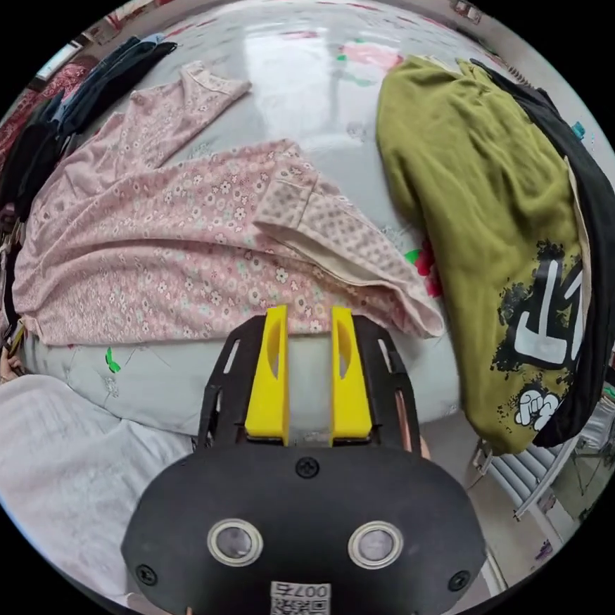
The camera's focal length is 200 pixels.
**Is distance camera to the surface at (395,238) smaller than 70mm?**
No.

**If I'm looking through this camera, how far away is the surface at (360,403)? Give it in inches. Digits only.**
2.6

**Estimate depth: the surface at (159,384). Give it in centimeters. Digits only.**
16.3

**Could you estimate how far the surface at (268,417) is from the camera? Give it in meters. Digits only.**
0.061

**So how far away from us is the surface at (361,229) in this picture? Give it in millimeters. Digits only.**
126

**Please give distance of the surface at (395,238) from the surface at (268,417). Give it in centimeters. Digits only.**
16.2

